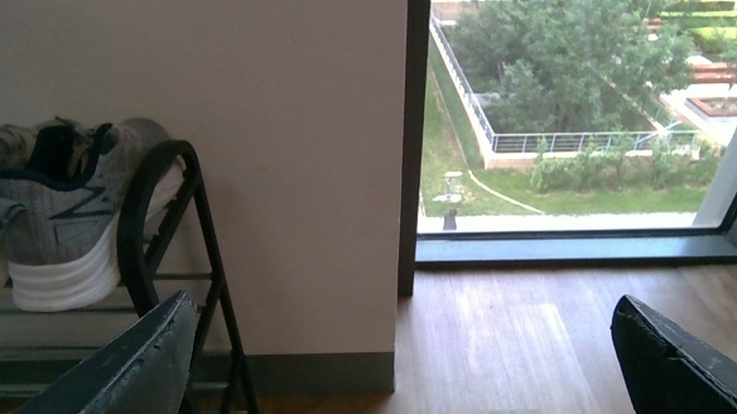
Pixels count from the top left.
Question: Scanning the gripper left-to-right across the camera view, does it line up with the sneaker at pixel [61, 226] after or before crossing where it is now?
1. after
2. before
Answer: 2.

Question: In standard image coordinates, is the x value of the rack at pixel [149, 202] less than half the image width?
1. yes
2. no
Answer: 1.

